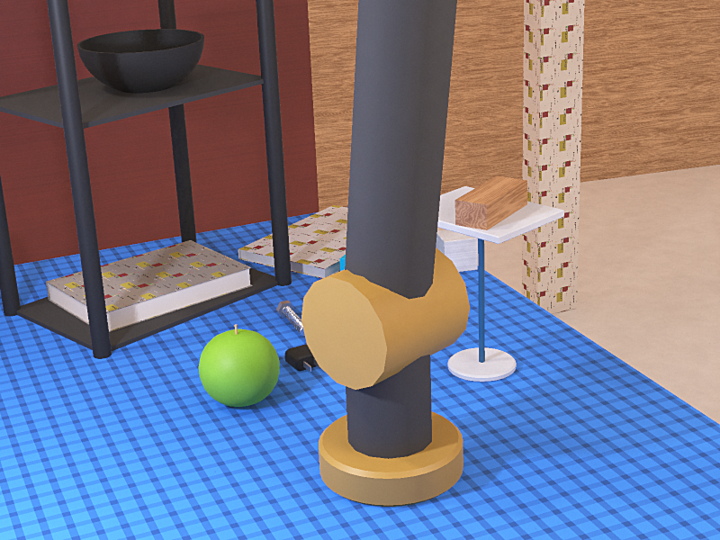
is the spot at pixel (606, 141) nearer to camera compared to the bolt at (291, 315)
(yes/no)
No
Which is more close to camera, the charger at (301, 358) or the spot at pixel (400, 350)?
The spot at pixel (400, 350)
Answer this for the image: the block at (458, 249) closer to the camera than the spot at pixel (398, 289)? (yes/no)
No
